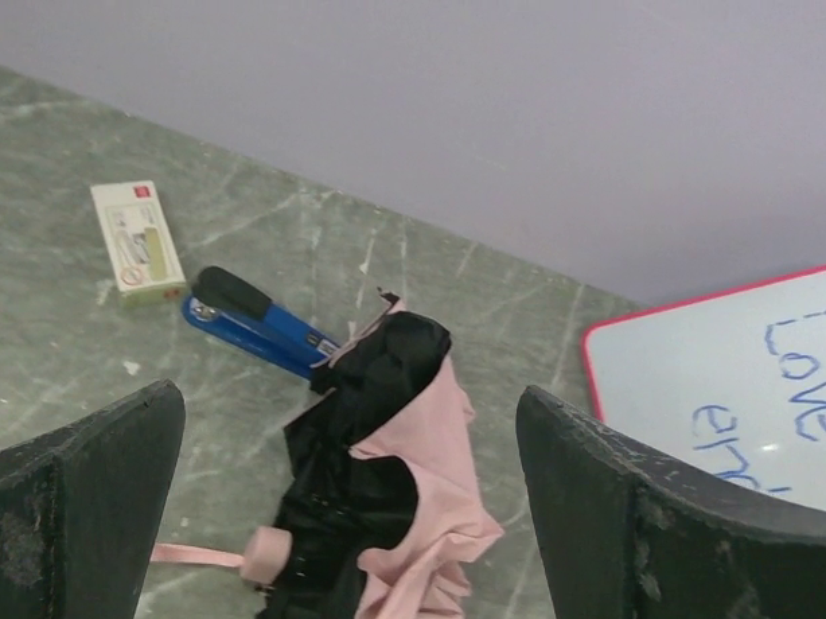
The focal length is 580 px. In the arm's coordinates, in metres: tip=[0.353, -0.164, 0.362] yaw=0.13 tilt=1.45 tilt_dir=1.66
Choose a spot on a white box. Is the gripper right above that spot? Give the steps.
White box: at (129, 214)
Where the gripper would land: (196, 581)
Offset right in the picture ~ -0.111 m
Offset up in the picture ~ 0.287 m
Picture right, in the arm's axes = (cos(yaw), sin(yaw)) = (cos(0.13), sin(0.13)) = (0.992, 0.130)
Picture up, in the arm's axes = (-sin(yaw), cos(yaw)) = (-0.130, 0.992)
Move = offset right * picture right + offset up * picture up = -0.111 * (0.992, 0.130) + 0.287 * (-0.130, 0.992) = (-0.147, 0.270) m
New position = tip + move = (0.353, -0.164) + (-0.147, 0.270) = (0.206, 0.106) m
Length of the move = sqrt((-0.147)**2 + 0.270**2) = 0.307 m
Lined up (within 0.02 m)? 0.307 >= 0.02, so no
